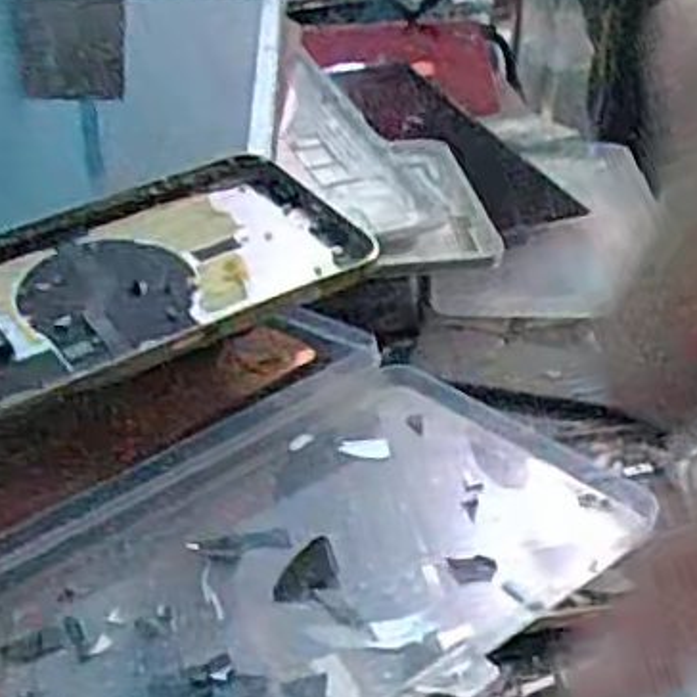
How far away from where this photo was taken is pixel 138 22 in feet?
1.719

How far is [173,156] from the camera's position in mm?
606

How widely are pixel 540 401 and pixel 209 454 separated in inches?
4.93

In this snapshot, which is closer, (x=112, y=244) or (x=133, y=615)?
(x=133, y=615)

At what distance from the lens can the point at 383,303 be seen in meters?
0.408

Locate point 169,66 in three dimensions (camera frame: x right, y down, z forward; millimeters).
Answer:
(-88, -139, 552)

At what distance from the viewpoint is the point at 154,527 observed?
29.1cm

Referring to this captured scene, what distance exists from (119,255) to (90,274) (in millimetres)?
12

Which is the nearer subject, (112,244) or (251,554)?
(251,554)

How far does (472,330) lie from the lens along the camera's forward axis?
409 millimetres

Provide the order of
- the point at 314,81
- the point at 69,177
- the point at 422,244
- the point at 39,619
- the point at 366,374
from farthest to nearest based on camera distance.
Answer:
the point at 69,177 > the point at 314,81 > the point at 422,244 > the point at 366,374 > the point at 39,619

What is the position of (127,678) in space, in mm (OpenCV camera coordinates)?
(-49, 74, 246)

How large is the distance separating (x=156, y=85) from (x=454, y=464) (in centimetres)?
32.1

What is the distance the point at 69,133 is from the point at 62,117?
0.011 meters

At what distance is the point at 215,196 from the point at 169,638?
0.173 metres

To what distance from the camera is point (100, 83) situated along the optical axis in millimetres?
558

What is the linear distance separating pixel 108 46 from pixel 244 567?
0.336 metres

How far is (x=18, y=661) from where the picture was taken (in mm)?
253

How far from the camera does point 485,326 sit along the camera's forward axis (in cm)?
41.1

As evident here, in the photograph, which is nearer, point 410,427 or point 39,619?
point 39,619

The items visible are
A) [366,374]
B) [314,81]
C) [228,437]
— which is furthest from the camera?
[314,81]

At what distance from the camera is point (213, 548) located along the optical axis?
28.9cm

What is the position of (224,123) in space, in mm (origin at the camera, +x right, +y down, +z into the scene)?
(-66, -120, 596)
